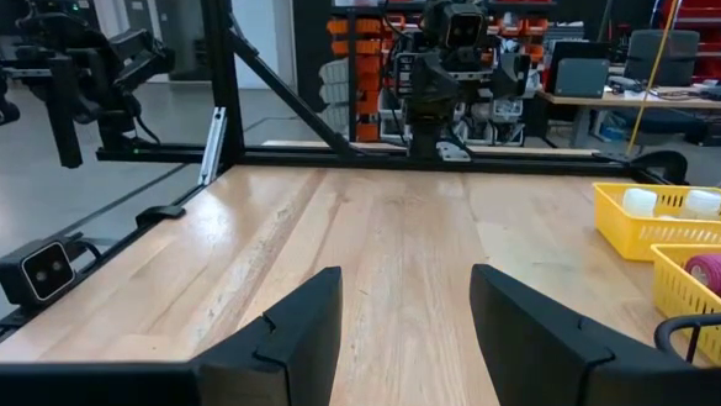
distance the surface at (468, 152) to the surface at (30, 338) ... 656 millimetres
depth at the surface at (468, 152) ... 736 millimetres
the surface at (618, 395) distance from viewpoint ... 52 millimetres
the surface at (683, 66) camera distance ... 2682 millimetres
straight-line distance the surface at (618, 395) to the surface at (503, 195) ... 609 millimetres
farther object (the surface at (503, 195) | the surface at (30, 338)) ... The surface at (503, 195)
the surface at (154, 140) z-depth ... 839 millimetres
